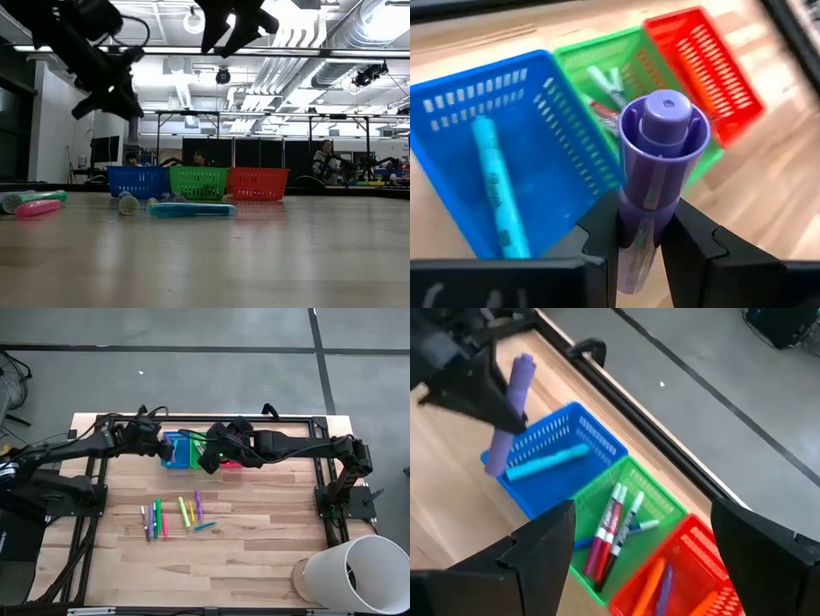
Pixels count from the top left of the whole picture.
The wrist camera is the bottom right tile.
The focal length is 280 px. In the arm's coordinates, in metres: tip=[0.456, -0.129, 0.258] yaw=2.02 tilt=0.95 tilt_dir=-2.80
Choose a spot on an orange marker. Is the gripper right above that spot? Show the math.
Orange marker: at (654, 582)
Going straight down, the gripper lands at: (598, 598)
Gap right in the picture ≈ 0.069 m
Gap up in the picture ≈ 0.021 m
Picture right, in the arm's axes = (cos(yaw), sin(yaw)) = (cos(2.02), sin(2.02)) = (-0.434, 0.901)
Picture up, in the arm's axes = (-sin(yaw), cos(yaw)) = (-0.901, -0.434)
Move = gap right × picture right + gap up × picture up = 0.069 × (-0.434, 0.901) + 0.021 × (-0.901, -0.434) = (-0.049, 0.053) m
Goal = tip + move = (0.456, -0.129) + (-0.049, 0.053) = (0.407, -0.076) m
Distance to move = √((-0.049)² + 0.053²) = 0.072 m
Lined up (within 0.02 m)? 0.072 ≥ 0.02, so no
